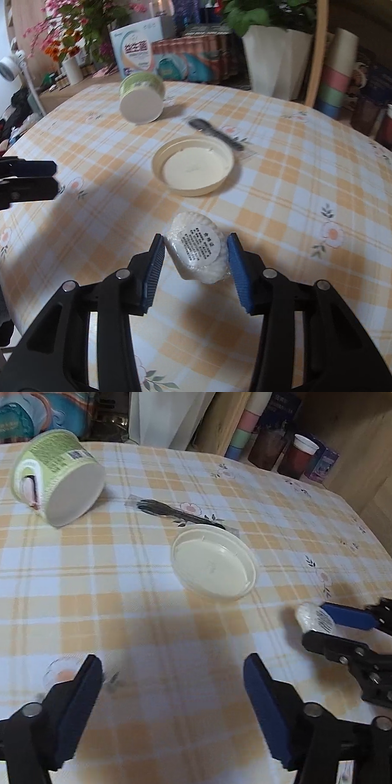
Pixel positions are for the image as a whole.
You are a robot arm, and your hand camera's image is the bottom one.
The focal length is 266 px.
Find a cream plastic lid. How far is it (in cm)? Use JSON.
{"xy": [214, 567], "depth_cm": 25.8}
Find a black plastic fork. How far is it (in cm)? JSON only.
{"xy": [173, 511], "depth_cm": 29.1}
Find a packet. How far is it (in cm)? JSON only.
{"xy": [309, 615], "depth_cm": 19.2}
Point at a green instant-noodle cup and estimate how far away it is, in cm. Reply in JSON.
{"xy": [56, 477], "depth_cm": 18.4}
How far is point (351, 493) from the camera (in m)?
0.580
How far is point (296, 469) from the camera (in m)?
0.544
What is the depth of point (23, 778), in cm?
4.3
